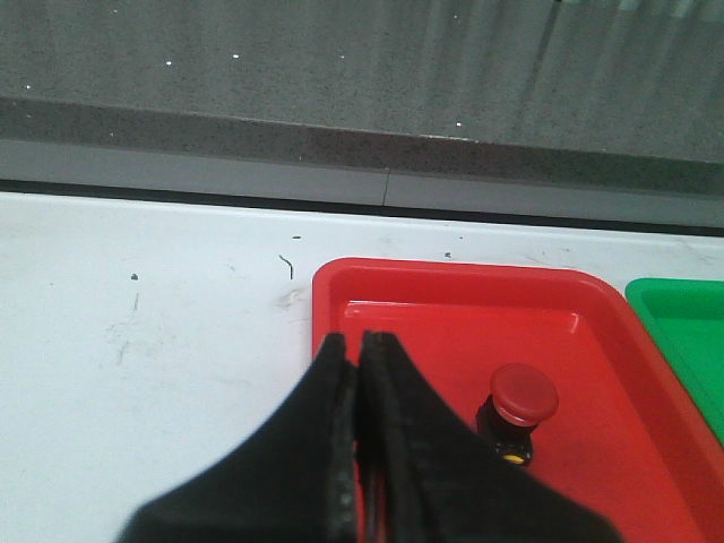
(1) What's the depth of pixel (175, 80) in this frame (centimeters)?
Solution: It's roughly 55 cm from the lens.
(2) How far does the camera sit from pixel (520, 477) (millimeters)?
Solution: It's 69 mm away.
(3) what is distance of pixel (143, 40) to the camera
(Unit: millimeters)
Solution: 627 mm from the camera.
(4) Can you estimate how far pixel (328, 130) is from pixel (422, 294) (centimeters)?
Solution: Straight line: 17 cm.
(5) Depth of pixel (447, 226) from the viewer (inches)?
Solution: Around 23 in.
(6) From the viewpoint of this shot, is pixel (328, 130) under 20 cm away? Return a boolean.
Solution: False
